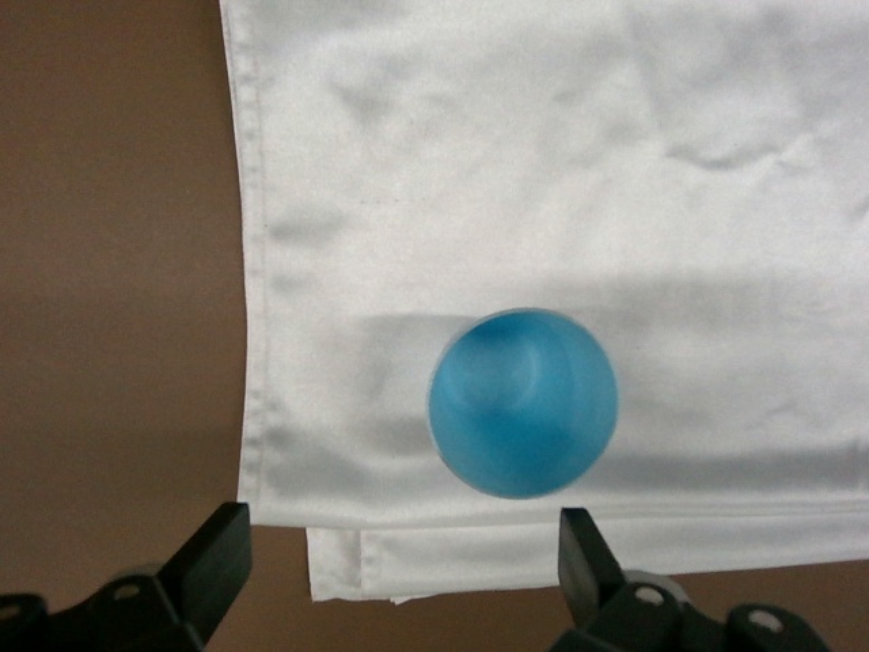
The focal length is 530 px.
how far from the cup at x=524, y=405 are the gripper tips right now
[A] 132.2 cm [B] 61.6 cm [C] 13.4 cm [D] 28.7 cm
[C]
